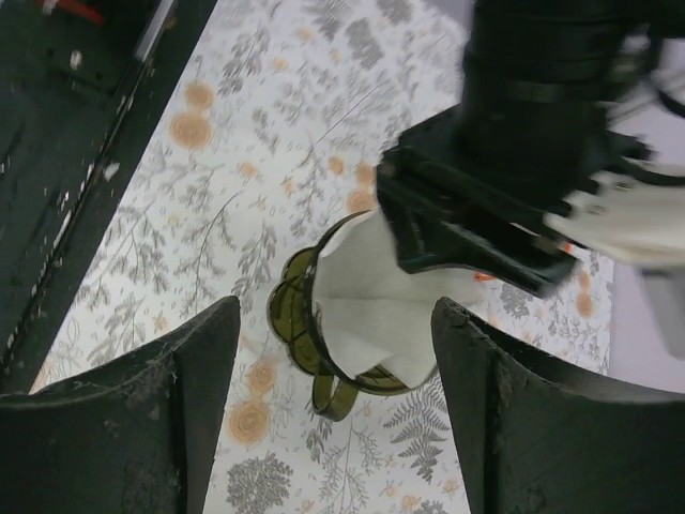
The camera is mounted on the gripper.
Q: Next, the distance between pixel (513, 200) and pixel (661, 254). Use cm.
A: 5.0
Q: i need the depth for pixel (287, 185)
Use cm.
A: 45.8
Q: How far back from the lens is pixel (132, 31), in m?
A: 0.400
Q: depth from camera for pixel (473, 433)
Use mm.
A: 107
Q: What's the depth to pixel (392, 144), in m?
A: 0.531
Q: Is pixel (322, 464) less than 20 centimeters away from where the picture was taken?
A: No.
